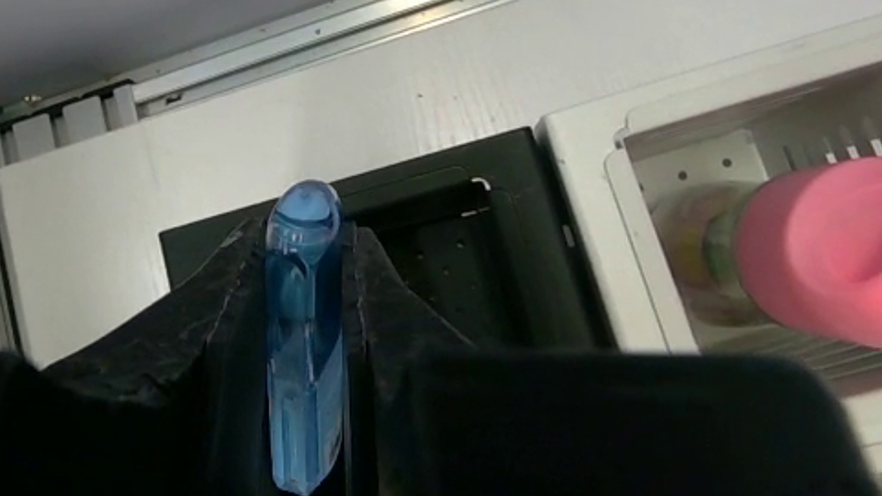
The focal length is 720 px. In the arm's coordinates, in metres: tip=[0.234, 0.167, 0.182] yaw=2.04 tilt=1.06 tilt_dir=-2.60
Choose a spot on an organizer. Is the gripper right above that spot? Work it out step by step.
Organizer: pixel (707, 108)
Going straight down, the gripper lands at: (305, 240)
Error right in the image: about 0.096 m
Error up in the image: about 0.035 m
Image right, in the arm's axes = (cos(yaw), sin(yaw)) = (cos(2.04), sin(2.04)) = (-0.452, 0.892)
Image up, in the arm's axes = (-sin(yaw), cos(yaw)) = (-0.892, -0.452)
Move = error right * image right + error up * image up = 0.096 * (-0.452, 0.892) + 0.035 * (-0.892, -0.452) = (-0.075, 0.070) m
Goal = tip + move = (0.234, 0.167) + (-0.075, 0.070) = (0.159, 0.237) m
Length of the move = sqrt((-0.075)^2 + 0.070^2) = 0.103 m
Lined up (within 0.02 m)? 0.103 >= 0.02, so no
